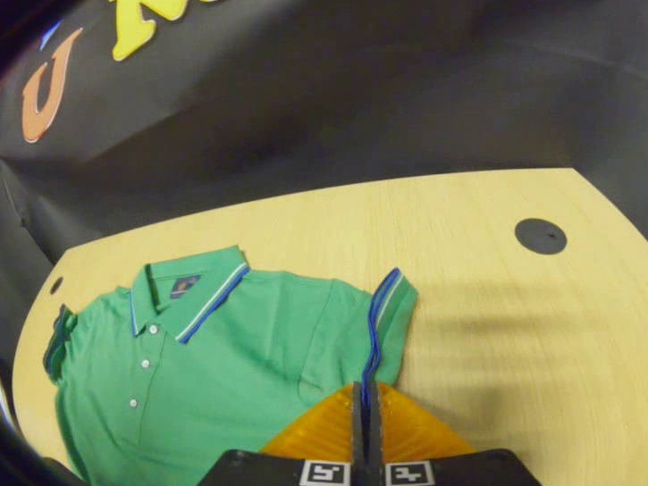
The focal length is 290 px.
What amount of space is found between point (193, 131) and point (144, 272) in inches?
8.93

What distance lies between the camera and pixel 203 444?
0.455ft

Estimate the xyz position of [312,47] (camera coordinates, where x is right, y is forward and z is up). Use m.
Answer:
(-0.024, 0.249, 0.250)

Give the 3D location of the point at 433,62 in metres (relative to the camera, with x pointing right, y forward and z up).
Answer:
(0.110, 0.239, 0.233)

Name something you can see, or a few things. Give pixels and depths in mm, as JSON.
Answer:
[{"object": "light wood bench", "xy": [508, 332], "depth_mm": 158}, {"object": "sleeve", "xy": [382, 323], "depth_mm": 180}]

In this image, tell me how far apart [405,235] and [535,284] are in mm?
131

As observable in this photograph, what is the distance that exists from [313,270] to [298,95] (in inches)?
9.31

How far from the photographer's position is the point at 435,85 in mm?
262

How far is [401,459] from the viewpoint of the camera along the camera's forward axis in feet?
0.211

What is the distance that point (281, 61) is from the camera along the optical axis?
266mm

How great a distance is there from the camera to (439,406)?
135 millimetres

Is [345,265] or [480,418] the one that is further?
[345,265]

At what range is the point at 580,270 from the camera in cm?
17.2

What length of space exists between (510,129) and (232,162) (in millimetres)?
385

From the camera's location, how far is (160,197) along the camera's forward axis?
18.32 inches

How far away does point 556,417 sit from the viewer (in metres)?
0.097

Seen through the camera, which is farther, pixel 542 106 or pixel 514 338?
pixel 542 106

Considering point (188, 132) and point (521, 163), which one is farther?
point (188, 132)
